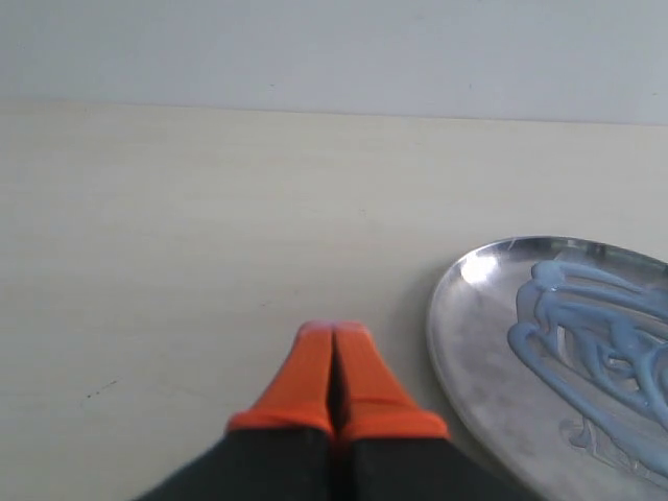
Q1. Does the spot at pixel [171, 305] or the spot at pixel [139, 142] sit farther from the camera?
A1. spot at pixel [139, 142]

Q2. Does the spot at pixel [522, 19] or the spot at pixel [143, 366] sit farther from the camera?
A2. spot at pixel [522, 19]

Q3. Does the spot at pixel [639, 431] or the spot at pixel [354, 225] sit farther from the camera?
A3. spot at pixel [354, 225]

